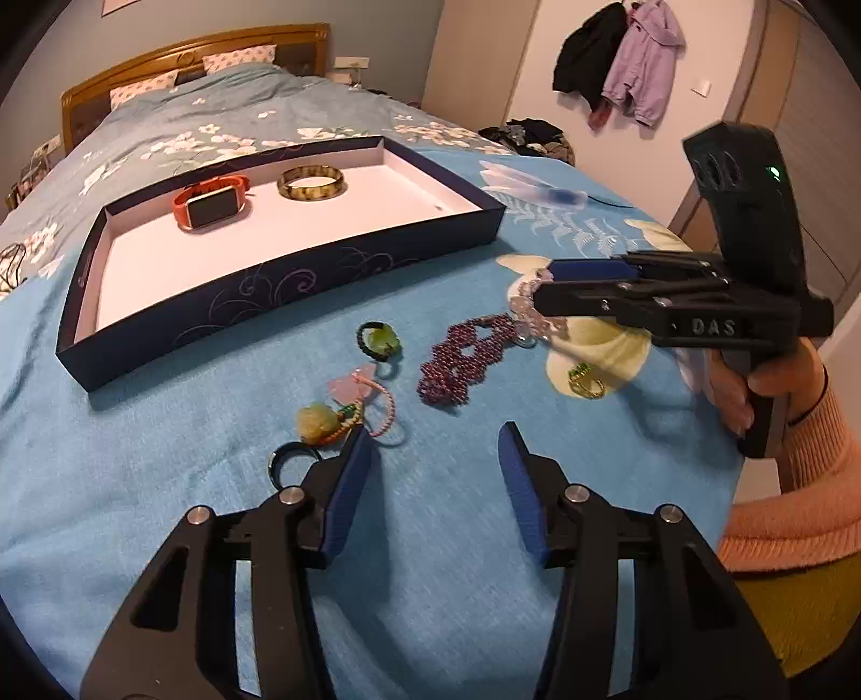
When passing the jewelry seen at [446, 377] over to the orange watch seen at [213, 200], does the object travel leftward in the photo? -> yes
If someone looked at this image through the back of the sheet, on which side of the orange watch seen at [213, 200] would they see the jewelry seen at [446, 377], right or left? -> left
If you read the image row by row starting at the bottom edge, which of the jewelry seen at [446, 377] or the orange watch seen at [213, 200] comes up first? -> the jewelry
